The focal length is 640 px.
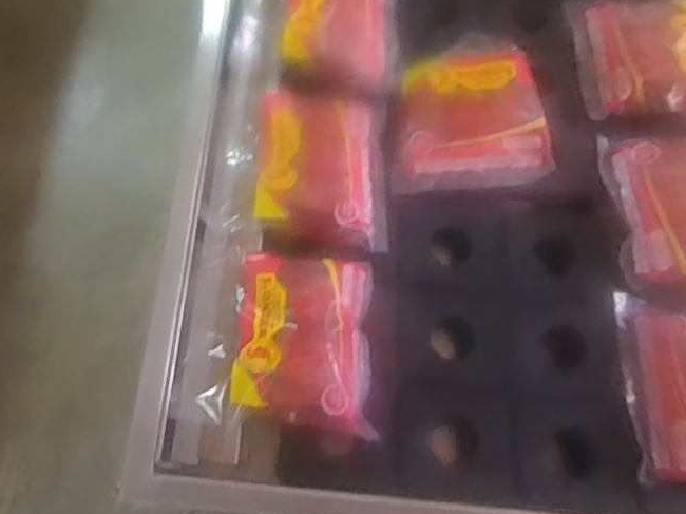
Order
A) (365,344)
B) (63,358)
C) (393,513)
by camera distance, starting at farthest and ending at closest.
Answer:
(63,358) → (365,344) → (393,513)

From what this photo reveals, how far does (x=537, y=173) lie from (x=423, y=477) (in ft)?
0.941

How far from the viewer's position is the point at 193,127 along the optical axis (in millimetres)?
552

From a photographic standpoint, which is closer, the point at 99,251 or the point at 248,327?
the point at 248,327

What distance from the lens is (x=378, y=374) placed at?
0.542 m

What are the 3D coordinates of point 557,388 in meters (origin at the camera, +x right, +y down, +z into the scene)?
(0.179, 0.110, 0.571)

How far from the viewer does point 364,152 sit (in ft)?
1.916

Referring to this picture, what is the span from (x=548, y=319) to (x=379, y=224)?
6.61 inches

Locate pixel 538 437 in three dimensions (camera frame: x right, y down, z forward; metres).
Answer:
(0.159, 0.148, 0.559)

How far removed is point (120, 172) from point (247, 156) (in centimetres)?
101.4

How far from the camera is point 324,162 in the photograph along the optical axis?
1.826 ft

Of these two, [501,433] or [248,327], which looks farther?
[501,433]

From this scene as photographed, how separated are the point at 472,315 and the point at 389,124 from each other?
188 millimetres

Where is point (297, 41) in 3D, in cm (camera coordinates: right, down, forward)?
(-4.4, -20.3, 58.7)

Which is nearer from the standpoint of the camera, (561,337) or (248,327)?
(248,327)

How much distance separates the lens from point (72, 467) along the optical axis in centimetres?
127.5

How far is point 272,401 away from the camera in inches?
19.29

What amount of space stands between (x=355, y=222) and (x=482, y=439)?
0.679ft

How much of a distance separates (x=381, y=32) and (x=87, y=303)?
40.81 inches

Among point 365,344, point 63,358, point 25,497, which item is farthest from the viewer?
point 63,358

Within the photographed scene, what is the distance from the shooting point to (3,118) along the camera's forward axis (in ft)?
5.088

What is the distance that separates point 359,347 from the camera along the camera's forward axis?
0.529 metres

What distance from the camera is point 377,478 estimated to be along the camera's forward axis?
51.8cm
